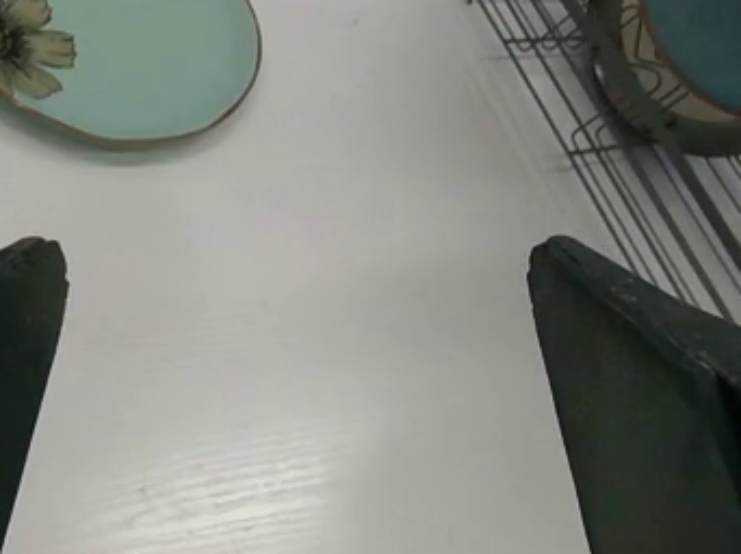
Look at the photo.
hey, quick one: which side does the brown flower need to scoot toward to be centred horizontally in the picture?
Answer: right
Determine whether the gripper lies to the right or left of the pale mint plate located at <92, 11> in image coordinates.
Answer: right
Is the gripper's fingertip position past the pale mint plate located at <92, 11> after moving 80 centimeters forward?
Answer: yes
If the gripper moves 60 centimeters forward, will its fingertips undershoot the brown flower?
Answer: no
